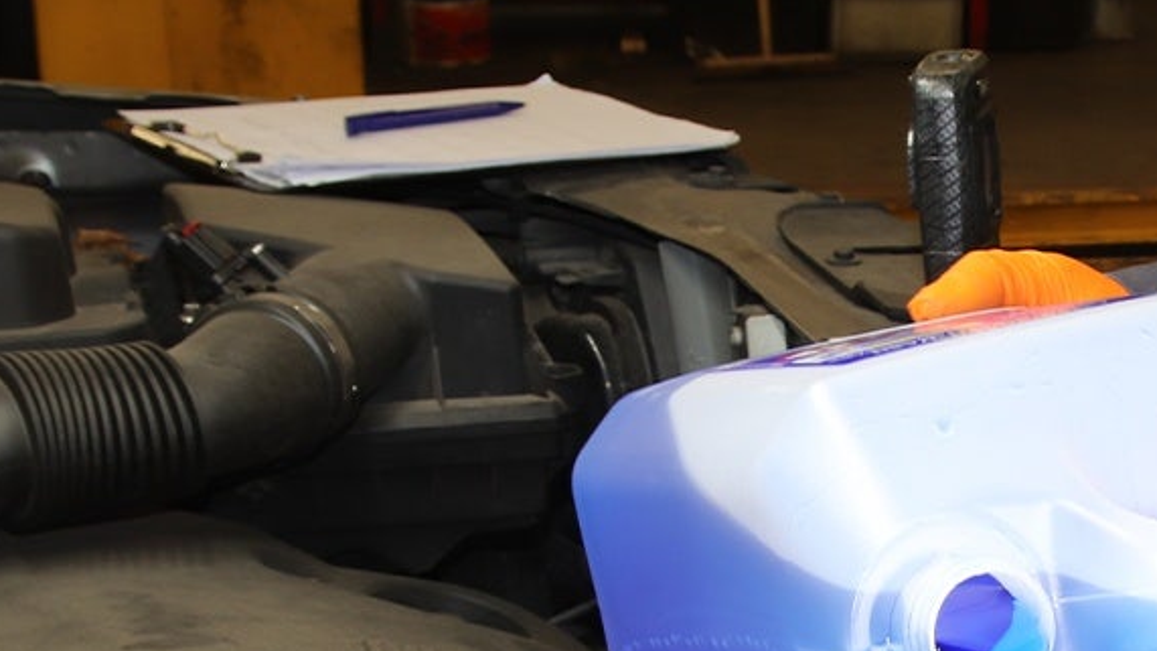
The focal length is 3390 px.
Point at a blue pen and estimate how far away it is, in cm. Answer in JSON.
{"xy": [426, 116], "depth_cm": 172.5}
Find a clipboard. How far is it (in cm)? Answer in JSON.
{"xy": [420, 145], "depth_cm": 165.4}
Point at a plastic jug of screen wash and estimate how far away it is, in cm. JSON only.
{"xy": [979, 548], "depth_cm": 101.5}
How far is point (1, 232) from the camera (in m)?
1.387
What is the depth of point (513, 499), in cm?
148.7
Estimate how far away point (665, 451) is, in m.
1.092
